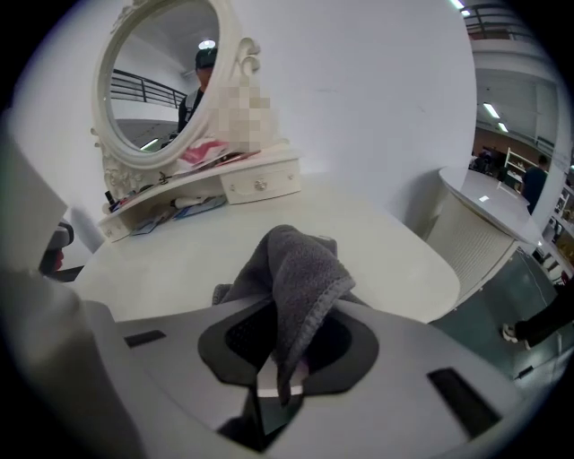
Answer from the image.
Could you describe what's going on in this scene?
A gripper is holding a grey cloth over a white dressing table with an ornate oval mirror and a small drawer. A person wearing a cap shows in the mirror, and on the right there is another white counter in a larger indoor space with people in the background.
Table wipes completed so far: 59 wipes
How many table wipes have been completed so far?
59 wipes have been completed so far.
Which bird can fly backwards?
The hummingbird.
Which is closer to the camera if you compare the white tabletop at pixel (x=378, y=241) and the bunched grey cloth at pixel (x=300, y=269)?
The bunched grey cloth
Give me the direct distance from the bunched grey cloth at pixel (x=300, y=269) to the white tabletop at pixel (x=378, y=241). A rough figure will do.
Roughly 133 mm
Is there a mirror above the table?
Yes, there is.
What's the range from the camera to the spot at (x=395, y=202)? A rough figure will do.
Roughly 541 mm
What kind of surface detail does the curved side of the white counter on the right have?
Its side is covered in fine vertical ridges.
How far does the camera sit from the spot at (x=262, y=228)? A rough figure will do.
Roughly 213 mm
